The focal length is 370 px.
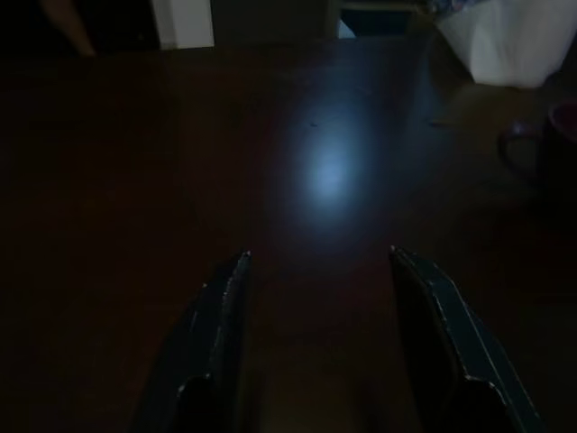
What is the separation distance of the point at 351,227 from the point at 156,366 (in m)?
0.180

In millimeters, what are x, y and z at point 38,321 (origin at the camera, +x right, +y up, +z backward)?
(-122, -51, -179)

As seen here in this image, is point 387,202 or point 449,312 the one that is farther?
point 387,202

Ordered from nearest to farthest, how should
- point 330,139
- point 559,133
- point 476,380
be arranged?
point 476,380 → point 559,133 → point 330,139

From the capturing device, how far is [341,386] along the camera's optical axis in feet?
0.527

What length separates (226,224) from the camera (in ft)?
0.774

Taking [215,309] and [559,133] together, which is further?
[559,133]

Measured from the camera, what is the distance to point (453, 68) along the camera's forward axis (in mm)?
447

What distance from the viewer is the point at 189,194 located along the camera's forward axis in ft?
0.838

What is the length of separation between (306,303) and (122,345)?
3.60 inches

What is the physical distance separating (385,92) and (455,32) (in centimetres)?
18.6

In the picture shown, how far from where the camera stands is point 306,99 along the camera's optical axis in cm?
36.7

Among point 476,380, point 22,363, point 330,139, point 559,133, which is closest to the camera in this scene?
point 476,380

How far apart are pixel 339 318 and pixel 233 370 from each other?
0.117 meters

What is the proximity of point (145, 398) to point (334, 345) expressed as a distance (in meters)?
0.125

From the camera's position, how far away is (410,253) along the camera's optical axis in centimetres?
10.3

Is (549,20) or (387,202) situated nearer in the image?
(387,202)

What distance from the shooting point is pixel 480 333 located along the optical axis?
7.2 centimetres

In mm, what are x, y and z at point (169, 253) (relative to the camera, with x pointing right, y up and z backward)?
(-71, -22, -217)

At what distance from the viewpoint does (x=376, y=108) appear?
361 mm

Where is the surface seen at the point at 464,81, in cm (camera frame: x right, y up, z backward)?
(19.9, 15.3, -41.9)

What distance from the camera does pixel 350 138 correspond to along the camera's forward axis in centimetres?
31.7

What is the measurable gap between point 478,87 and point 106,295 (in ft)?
1.371
